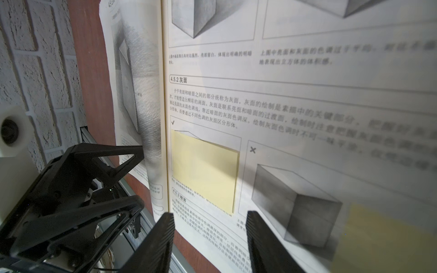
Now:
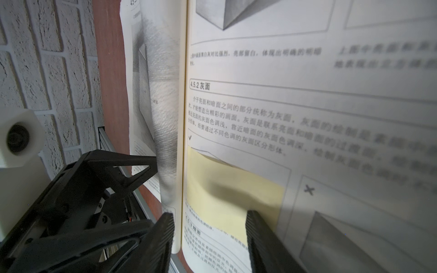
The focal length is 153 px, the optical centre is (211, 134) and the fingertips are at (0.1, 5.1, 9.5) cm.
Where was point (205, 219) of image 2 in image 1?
[189, 186]
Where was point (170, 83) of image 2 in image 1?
[152, 79]
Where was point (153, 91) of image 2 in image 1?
[137, 86]
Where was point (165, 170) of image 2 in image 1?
[151, 152]
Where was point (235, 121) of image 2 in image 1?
[204, 105]
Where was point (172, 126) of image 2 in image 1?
[155, 114]
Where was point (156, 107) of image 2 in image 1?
[141, 99]
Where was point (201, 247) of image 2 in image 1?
[186, 213]
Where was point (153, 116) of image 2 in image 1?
[137, 107]
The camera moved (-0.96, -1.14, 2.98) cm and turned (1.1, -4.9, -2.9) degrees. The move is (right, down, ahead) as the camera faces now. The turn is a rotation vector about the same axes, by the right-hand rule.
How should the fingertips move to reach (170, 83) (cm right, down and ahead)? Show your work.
Same point in image 1: (152, 79)
Lens distortion: small
Without the rotation = (152, 79) rotated by (-1.1, 4.9, 2.9) degrees = (170, 81)
Parallax in y = 81 − 83 = -2 px, too small to triangulate
Depth by eye ≈ 11.7 cm
Right of the camera ≈ -3.1 cm
Down from the camera ≈ -3.6 cm
Offset = (right, down, depth) − fingertips = (-3.1, -3.6, 11.7) − (0.1, 5.1, 9.5) = (-3.2, -8.7, 2.2) cm
If I closed now, would that point be between the fingertips? no
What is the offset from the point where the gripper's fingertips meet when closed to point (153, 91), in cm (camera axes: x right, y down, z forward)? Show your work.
Same point in image 1: (137, 86)
Lens distortion: small
Without the rotation = (137, 86) rotated by (-1.1, 4.9, 2.9) degrees = (155, 88)
Parallax in y = 88 − 91 = -3 px, too small to triangulate
Depth by eye ≈ 12.5 cm
Right of the camera ≈ -4.8 cm
Down from the camera ≈ -3.2 cm
Offset = (right, down, depth) − fingertips = (-4.8, -3.2, 12.5) − (0.1, 5.1, 9.5) = (-4.9, -8.3, 3.0) cm
If I closed now, would that point be between the fingertips? no
